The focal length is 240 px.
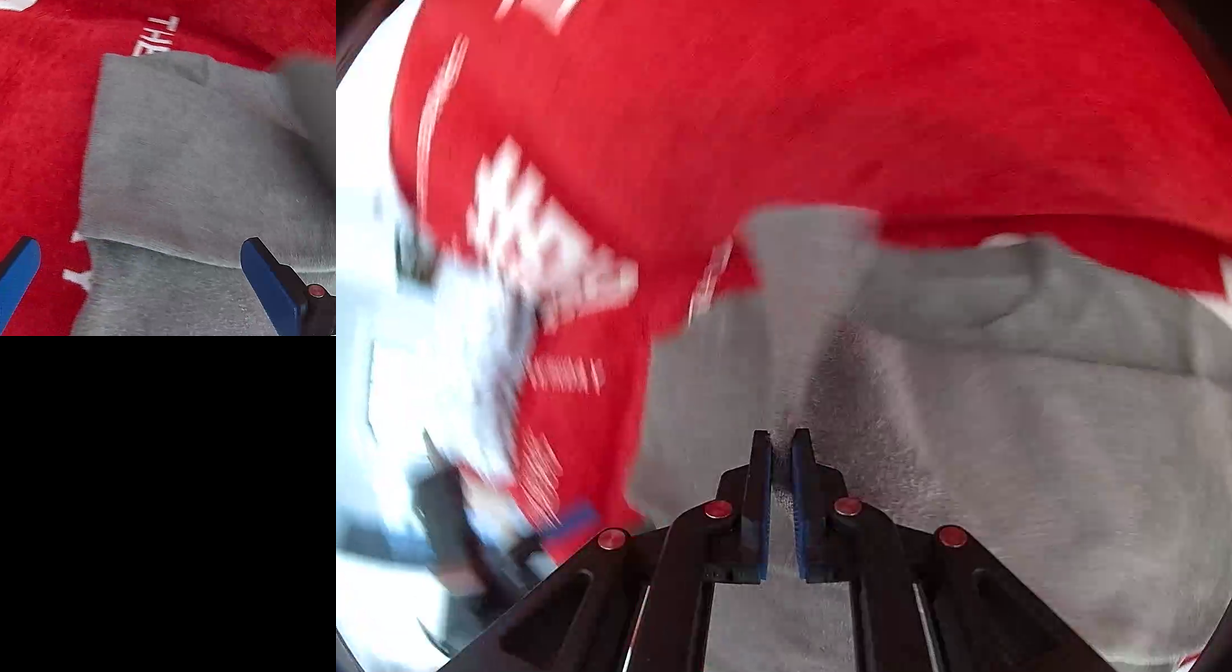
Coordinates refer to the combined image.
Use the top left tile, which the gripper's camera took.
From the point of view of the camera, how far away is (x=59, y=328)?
142mm

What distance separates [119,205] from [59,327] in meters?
0.109

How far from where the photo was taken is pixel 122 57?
0.218 m

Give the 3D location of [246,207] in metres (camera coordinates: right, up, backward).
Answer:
(0.067, -0.033, -0.198)

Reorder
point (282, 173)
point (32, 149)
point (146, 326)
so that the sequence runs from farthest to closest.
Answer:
point (282, 173)
point (32, 149)
point (146, 326)

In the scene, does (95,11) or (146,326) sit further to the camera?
(95,11)

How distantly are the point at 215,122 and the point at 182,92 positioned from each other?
41 mm

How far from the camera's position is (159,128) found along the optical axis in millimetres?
201

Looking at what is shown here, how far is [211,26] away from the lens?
243 mm

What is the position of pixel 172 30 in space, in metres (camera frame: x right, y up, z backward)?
(0.010, 0.167, -0.262)

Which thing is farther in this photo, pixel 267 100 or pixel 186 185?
pixel 267 100

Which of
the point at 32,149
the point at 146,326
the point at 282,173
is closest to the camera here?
the point at 146,326

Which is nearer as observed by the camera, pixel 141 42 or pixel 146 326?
pixel 146 326

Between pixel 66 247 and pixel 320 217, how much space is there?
23.5cm

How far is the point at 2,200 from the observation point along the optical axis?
16.5 cm

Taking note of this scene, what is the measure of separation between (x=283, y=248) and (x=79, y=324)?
17.6 centimetres

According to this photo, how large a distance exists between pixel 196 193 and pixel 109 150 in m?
0.076

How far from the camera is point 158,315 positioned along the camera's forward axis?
6.05 inches

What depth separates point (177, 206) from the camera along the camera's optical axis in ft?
0.604

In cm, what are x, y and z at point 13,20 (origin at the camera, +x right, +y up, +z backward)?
(-20.3, 20.5, -23.5)

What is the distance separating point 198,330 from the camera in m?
0.155

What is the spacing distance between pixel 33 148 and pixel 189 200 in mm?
138

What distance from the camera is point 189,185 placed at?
19.2 cm
